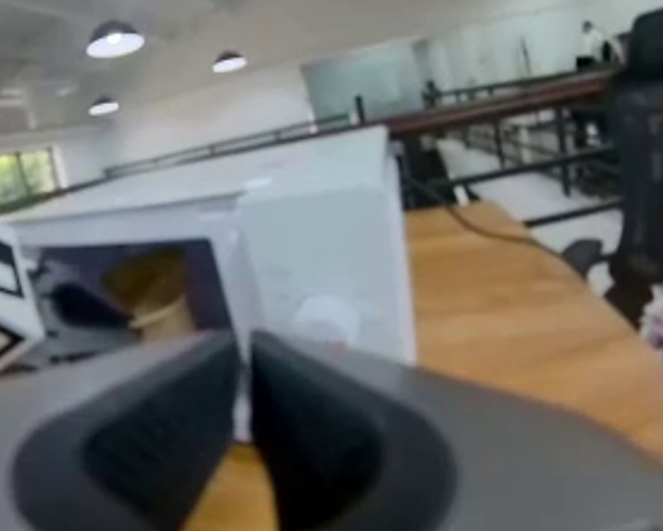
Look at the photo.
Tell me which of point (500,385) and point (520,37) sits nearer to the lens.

point (500,385)

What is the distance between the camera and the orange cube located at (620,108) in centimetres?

Not in this picture

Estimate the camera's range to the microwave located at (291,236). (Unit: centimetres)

20.5

